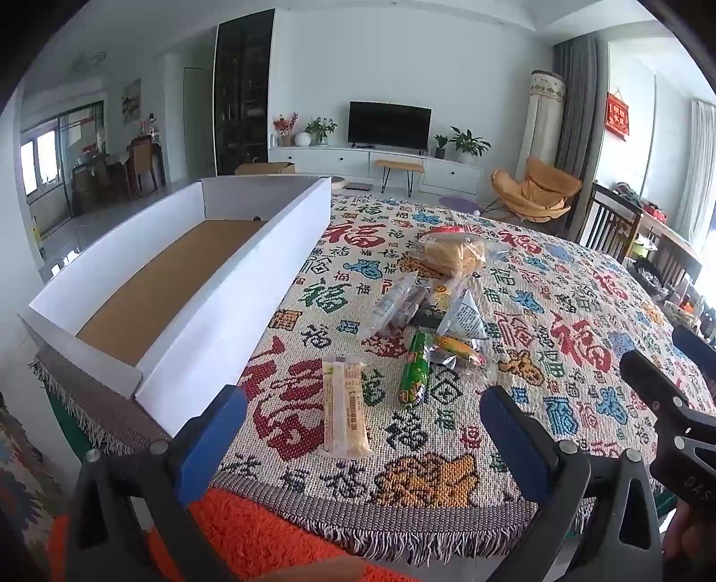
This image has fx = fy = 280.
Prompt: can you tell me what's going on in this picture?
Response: a gripper is over a table with a patterned cloth, some packaged snacks and an open white box, with a living room behind it.

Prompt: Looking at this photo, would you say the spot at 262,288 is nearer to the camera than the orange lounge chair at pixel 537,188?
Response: Yep.

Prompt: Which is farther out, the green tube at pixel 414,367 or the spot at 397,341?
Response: The spot at 397,341.

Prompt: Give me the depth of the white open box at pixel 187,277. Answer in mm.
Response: 361 millimeters.

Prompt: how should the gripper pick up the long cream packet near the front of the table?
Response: gently, by its sides, without crushing it

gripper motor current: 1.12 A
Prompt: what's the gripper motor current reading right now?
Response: the gripper motor current is 1.12 A.

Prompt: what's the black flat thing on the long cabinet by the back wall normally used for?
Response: watching shows and videos

